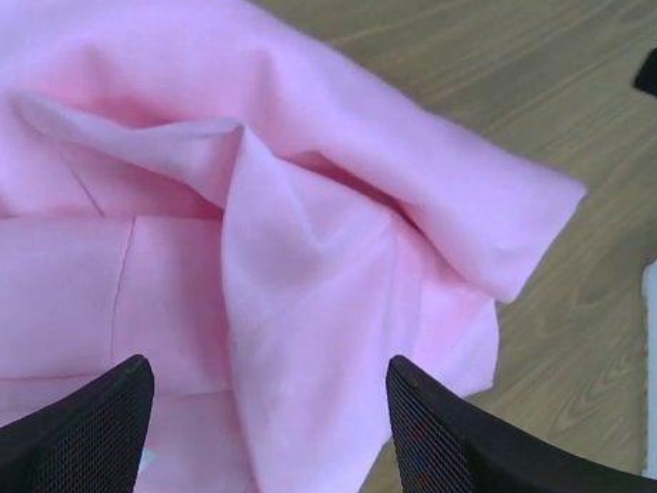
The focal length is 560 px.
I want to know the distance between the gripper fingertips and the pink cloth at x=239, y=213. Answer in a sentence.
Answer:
That's about 1.7 inches.
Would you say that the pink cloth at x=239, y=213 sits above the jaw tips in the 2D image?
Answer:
Yes.
